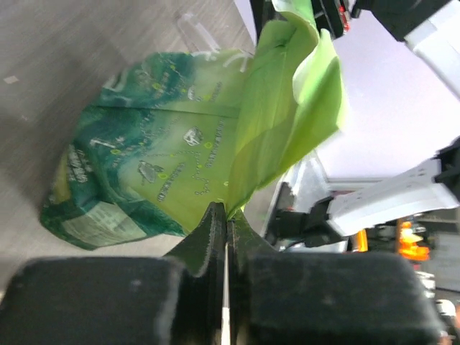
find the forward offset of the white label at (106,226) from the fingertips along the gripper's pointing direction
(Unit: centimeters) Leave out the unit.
3.2
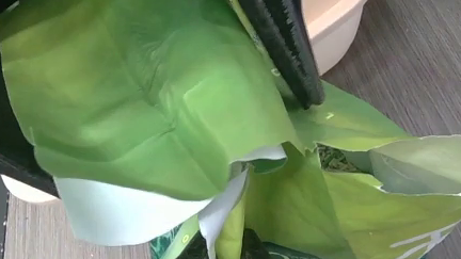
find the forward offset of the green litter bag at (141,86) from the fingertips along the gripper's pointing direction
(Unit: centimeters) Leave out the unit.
0.7
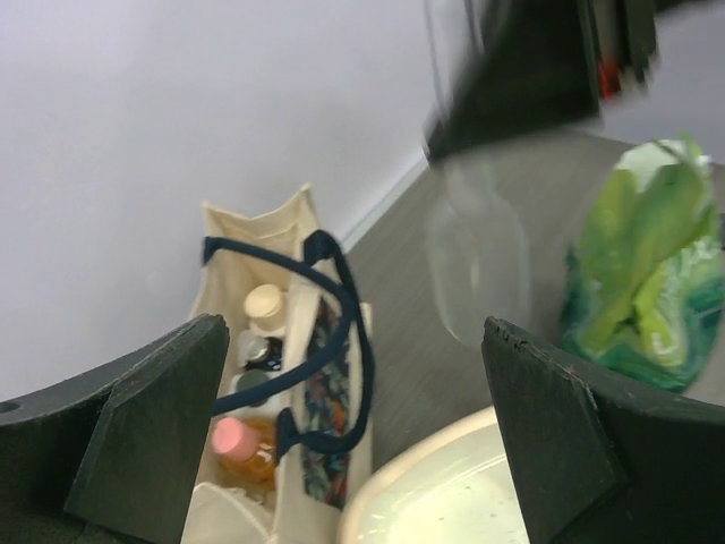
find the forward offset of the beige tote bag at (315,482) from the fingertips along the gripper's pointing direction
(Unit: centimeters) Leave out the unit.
3.8
